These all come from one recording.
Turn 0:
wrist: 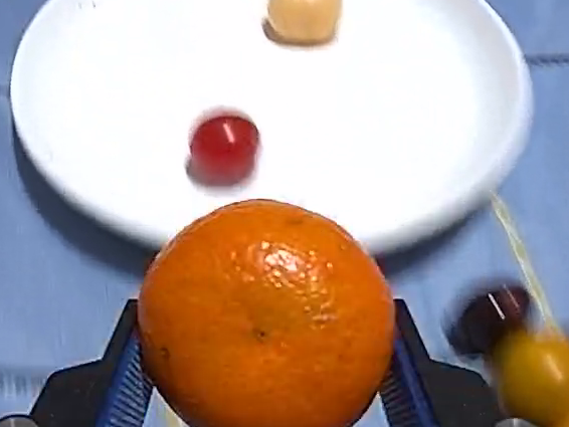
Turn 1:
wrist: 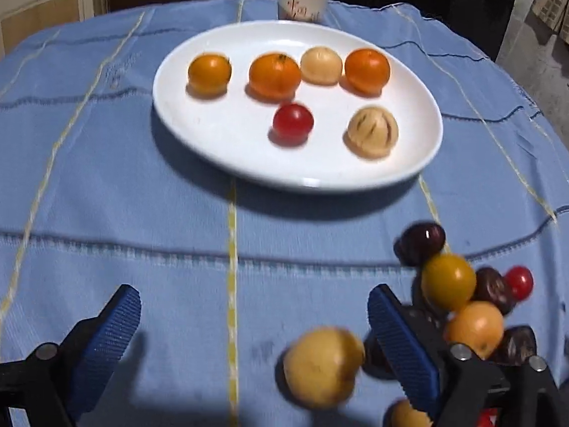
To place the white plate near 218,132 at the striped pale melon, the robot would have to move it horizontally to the right in the image.
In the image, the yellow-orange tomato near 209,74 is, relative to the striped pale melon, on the left.
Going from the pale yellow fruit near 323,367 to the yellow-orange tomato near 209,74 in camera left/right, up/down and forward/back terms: 0.068 metres to the left, 0.184 metres up and 0.123 metres forward.
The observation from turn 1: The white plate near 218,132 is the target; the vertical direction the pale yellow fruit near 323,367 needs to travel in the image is up.
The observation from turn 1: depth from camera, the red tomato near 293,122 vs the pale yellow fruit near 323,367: farther
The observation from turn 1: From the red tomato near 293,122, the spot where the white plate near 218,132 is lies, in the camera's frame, 0.057 metres to the left, 0.003 metres down and 0.021 metres forward.
